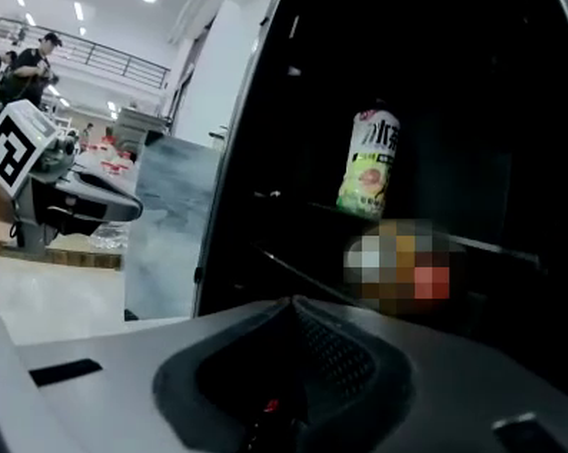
Which object lies further away from the lens, the point at (358, 137) or the point at (248, 35)? Use a full sentence. Answer: When the point at (358, 137) and the point at (248, 35) are compared by camera distance, the farther is the point at (248, 35).
Estimate the distance between the camera and the point at (442, 165). Use meters. Use a full sentence. Answer: The distance between the lens and the point at (442, 165) is 0.30 metres.
Looking at this photo, what's the depth of the point at (155, 15)? Use meters. Use a full sentence. Answer: The point at (155, 15) has a depth from the camera of 3.84 metres.
does the camera sit more than 2 metres from the point at (173, 100)
Yes or no? Answer: yes
1 metre — is the point at (145, 223) closer than that to the camera? Yes or no? Answer: yes
In the actual world, the point at (442, 165) is how far from the point at (248, 35)? Use meters. Use a full sentence. Answer: The real-world distance between the point at (442, 165) and the point at (248, 35) is approximately 1.91 metres.
Along the viewing direction, how far away is the point at (202, 79)? Use meters. Tell me briefly. Answer: The point at (202, 79) sits 2.12 metres from the camera.
